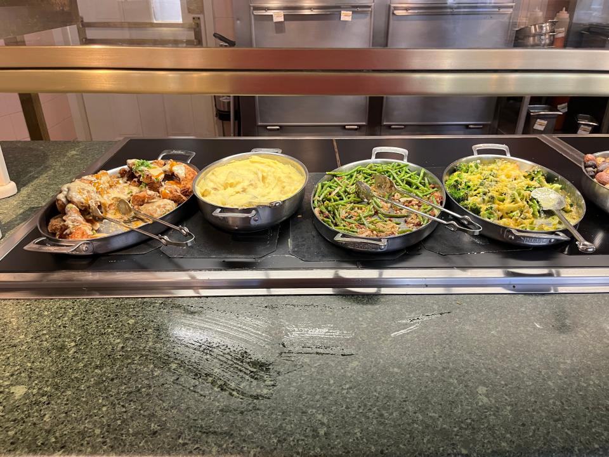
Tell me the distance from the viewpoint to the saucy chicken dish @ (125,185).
133.1 cm

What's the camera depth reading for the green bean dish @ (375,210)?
124.3 cm

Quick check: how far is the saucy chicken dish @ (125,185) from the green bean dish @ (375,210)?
62.8 cm

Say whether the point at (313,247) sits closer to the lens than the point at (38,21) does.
nope

